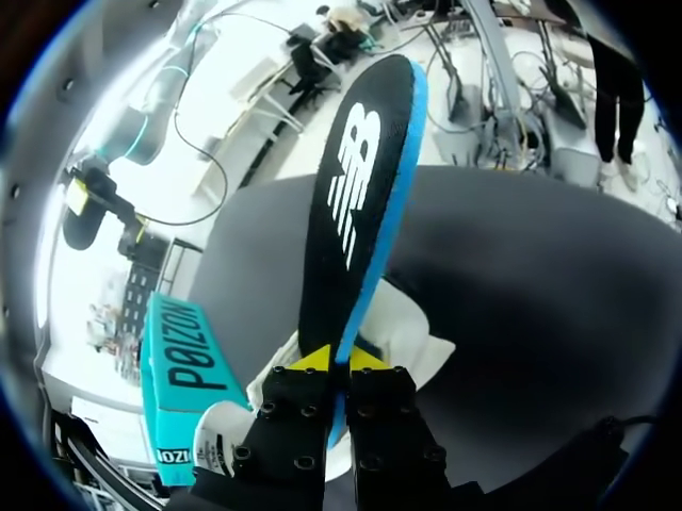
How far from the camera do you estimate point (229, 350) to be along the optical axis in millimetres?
374

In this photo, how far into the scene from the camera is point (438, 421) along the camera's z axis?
0.474 ft

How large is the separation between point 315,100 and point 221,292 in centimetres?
326.8

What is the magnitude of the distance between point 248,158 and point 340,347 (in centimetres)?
327.8

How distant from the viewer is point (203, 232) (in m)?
2.509

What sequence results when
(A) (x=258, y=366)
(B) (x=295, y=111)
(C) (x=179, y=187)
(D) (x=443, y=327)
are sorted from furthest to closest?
(B) (x=295, y=111) > (C) (x=179, y=187) > (A) (x=258, y=366) > (D) (x=443, y=327)

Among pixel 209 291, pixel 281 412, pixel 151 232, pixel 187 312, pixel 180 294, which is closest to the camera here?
pixel 281 412

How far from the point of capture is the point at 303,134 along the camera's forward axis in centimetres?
237.2

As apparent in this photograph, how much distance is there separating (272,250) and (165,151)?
281.8 cm

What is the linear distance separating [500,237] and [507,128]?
923mm

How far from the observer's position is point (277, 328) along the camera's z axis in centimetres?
30.7

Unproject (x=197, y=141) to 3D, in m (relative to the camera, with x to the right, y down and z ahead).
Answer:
(-1.841, -1.543, 2.121)

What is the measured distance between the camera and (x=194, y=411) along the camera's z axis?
0.207 meters

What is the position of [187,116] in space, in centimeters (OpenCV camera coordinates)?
(-197.5, -185.5, 189.3)

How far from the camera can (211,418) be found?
0.107 m

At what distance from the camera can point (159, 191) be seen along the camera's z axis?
193.4 cm

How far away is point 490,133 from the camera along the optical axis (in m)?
0.681

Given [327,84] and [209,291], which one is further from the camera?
[327,84]

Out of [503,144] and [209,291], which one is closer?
[209,291]

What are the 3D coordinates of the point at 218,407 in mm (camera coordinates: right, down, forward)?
(-87, 103, 117)

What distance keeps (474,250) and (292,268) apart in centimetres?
24.8

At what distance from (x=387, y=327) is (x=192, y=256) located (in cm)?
312.5

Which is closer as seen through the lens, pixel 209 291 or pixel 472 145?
pixel 209 291
